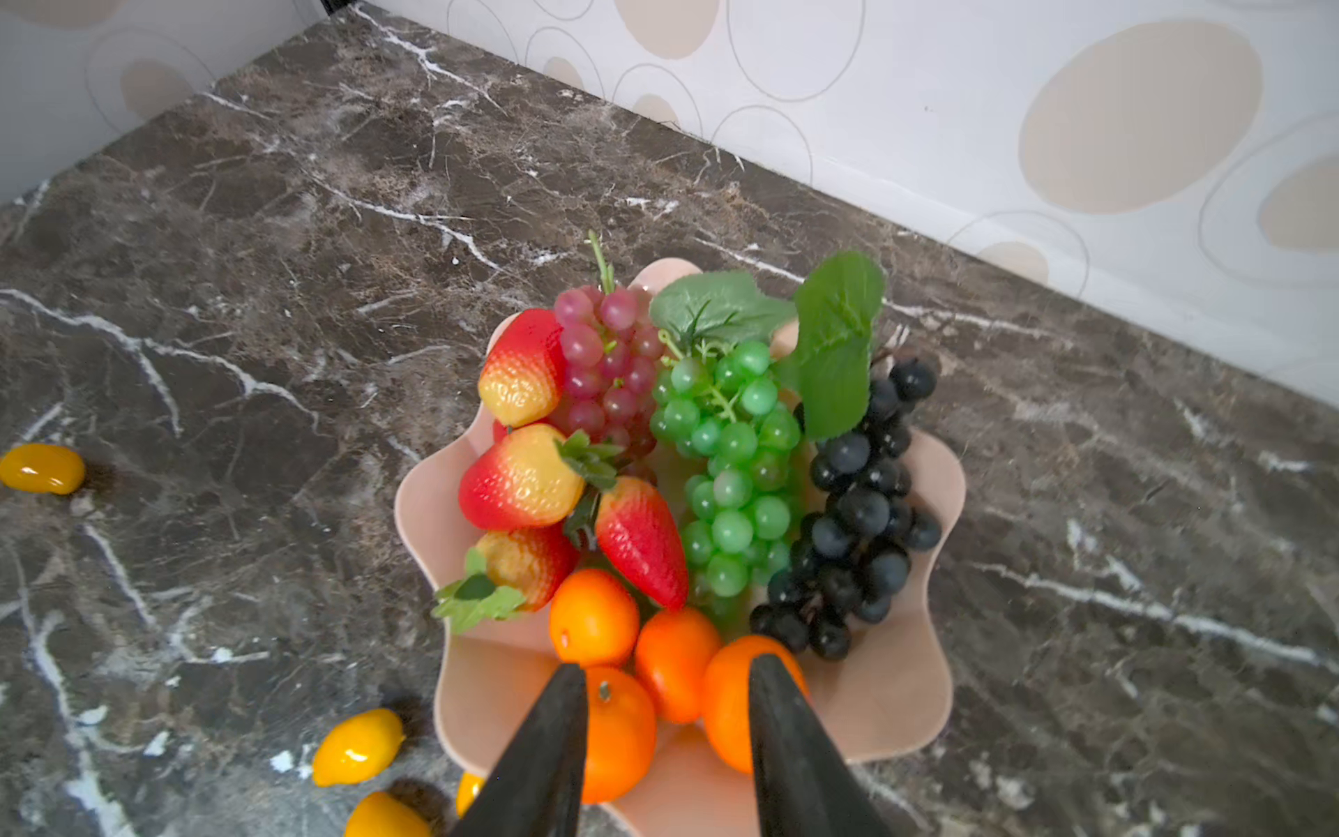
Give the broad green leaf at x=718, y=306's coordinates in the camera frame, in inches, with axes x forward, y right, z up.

(9.4, 1.0, 2.0)

